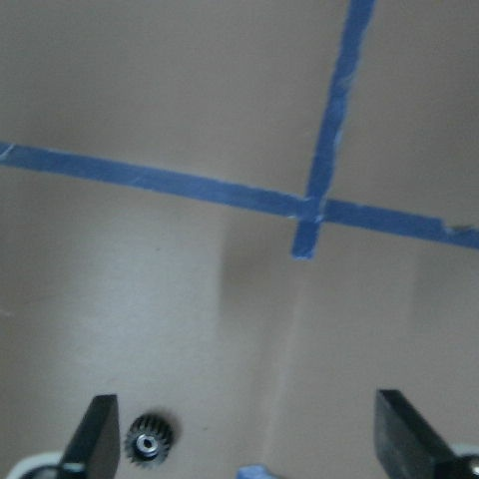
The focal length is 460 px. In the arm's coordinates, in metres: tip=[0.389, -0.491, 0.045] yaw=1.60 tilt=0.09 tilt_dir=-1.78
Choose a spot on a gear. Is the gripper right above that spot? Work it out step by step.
Gear: at (149, 438)
Spot straight below the gripper: (246, 355)
Error right in the image ≈ -0.045 m
Error up in the image ≈ -0.040 m
Image right, in the arm's axes = (cos(yaw), sin(yaw)) = (cos(1.60), sin(1.60)) = (-0.029, 1.000)
Image up, in the arm's axes = (-sin(yaw), cos(yaw)) = (-1.000, -0.029)
Move = error right × image right + error up × image up = -0.045 × (-0.029, 1.000) + (-0.040) × (-1.000, -0.029) = (0.041, -0.044) m
Goal = tip + move = (0.389, -0.491) + (0.041, -0.044) = (0.430, -0.535) m
Distance to move = √(0.041² + (-0.044)²) = 0.060 m
Lined up (within 0.02 m)? 0.060 ≥ 0.02, so no
